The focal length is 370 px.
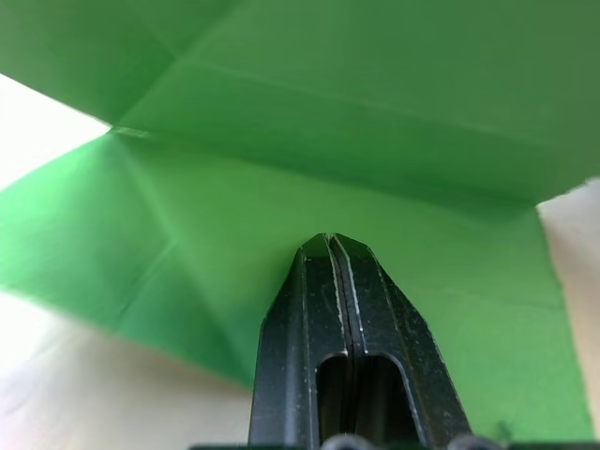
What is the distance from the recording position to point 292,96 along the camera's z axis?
0.290ft

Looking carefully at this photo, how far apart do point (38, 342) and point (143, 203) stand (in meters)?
0.040

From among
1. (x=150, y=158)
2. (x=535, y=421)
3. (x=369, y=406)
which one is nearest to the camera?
(x=369, y=406)

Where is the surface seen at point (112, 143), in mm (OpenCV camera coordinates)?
(-56, -24, 109)

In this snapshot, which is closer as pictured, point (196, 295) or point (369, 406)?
point (369, 406)

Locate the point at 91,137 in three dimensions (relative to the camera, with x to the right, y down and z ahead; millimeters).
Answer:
(-63, -26, 111)

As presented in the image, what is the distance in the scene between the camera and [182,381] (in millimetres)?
79

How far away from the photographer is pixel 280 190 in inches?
4.22

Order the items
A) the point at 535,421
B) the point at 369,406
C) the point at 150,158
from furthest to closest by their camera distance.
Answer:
1. the point at 150,158
2. the point at 535,421
3. the point at 369,406

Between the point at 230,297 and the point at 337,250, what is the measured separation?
0.095ft

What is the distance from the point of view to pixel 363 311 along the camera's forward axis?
2.52 inches

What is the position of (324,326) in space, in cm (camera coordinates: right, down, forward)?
(0.4, 1.7, 6.1)

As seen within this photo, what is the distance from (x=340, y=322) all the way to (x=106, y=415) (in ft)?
0.190

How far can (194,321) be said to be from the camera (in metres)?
0.083

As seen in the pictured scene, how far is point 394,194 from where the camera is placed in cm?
11.1

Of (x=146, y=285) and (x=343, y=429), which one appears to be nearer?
(x=343, y=429)

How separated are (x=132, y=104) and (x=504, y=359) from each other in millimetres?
119

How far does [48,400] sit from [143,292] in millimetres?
31

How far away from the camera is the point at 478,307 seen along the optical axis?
96mm

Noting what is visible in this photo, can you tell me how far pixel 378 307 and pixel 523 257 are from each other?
0.067m

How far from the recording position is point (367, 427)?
0.061 metres

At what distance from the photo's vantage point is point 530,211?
0.387ft
